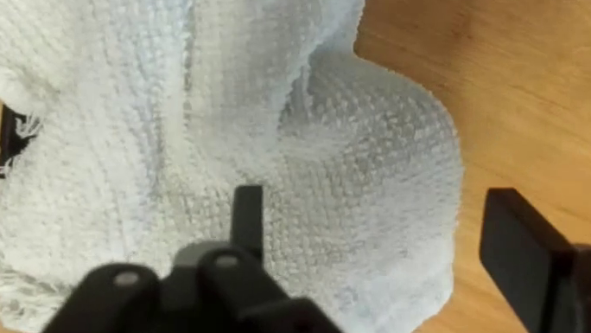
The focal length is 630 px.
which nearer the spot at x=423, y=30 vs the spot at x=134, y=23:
the spot at x=134, y=23
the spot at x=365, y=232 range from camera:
20.8 centimetres
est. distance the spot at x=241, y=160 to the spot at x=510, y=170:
21.0 centimetres
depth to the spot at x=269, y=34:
19.8 centimetres
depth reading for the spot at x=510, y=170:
36.4 centimetres
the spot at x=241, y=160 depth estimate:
20.5 centimetres
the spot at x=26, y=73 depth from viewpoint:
20.5 centimetres
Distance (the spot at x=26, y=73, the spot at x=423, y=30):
21.1 centimetres
